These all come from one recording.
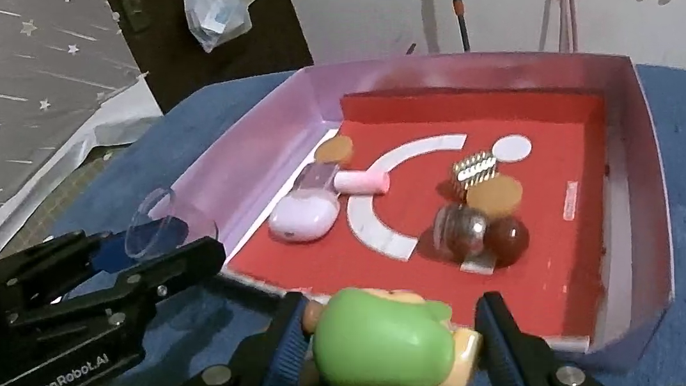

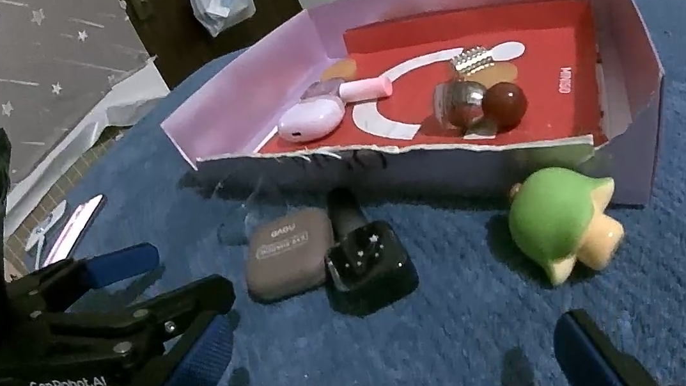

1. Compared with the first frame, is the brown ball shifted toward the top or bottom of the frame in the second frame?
top
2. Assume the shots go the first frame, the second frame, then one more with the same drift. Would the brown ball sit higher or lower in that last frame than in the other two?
higher
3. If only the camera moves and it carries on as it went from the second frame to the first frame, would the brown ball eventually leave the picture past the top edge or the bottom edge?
the bottom edge
